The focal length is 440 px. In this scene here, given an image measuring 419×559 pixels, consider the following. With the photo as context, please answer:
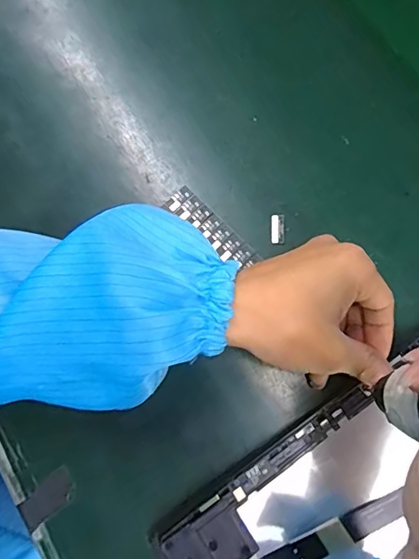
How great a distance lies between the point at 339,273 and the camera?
236 mm

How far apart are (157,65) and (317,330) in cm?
23.6

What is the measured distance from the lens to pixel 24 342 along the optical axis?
231 millimetres

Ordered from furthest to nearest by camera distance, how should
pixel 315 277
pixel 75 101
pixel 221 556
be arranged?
pixel 75 101
pixel 221 556
pixel 315 277

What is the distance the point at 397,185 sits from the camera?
31.0cm

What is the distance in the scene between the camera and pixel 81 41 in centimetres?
33.7

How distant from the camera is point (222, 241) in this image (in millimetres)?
306

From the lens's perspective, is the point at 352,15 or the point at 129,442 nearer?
the point at 129,442

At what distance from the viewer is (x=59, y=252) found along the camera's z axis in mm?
231

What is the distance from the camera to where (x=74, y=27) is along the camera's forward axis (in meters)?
0.340

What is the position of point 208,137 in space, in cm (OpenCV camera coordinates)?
(0.0, -10.7, 32.1)

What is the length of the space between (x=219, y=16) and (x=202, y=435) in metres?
0.316

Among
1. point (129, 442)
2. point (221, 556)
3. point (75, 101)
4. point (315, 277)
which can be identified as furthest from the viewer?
point (75, 101)

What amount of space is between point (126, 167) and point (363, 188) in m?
0.173

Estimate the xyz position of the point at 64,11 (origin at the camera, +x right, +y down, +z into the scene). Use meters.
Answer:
(-0.117, -0.218, 0.344)

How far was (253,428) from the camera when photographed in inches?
11.47

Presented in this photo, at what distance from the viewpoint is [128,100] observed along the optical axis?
1.064 ft

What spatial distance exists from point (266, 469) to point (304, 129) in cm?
23.2

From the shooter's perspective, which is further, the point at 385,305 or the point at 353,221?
the point at 353,221

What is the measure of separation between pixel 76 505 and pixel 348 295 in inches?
7.89

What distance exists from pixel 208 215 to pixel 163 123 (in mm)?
79

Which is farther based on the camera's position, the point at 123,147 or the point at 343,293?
the point at 123,147

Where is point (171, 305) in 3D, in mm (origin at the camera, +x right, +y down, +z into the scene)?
(-17, 11, 223)
